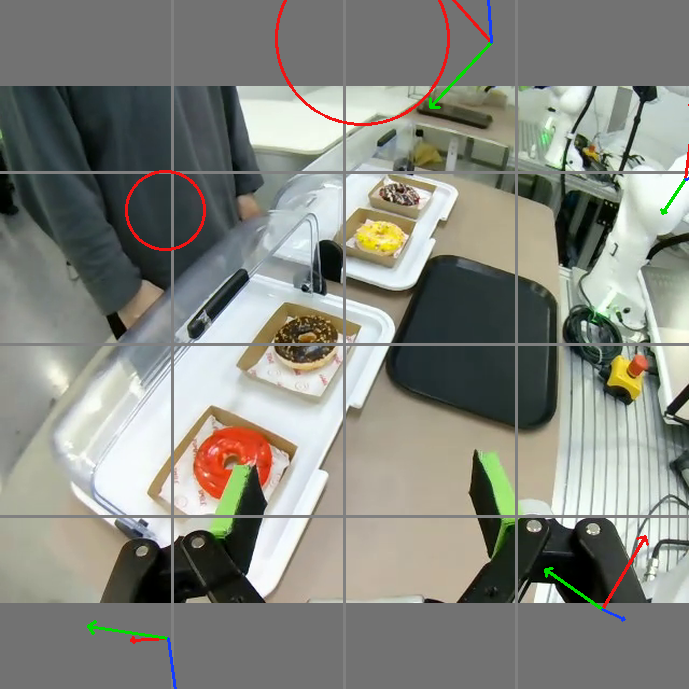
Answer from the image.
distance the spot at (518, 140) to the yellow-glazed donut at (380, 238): 133.7 centimetres.
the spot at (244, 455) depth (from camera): 43.0 centimetres.
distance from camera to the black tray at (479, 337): 61.5 centimetres.
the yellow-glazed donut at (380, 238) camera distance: 72.6 centimetres.
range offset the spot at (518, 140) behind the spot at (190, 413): 102.6 centimetres.
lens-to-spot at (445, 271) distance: 71.9 centimetres.
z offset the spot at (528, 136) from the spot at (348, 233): 85.2 centimetres.
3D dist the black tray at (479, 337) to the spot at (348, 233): 33.3 centimetres.
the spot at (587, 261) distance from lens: 170.3 centimetres.
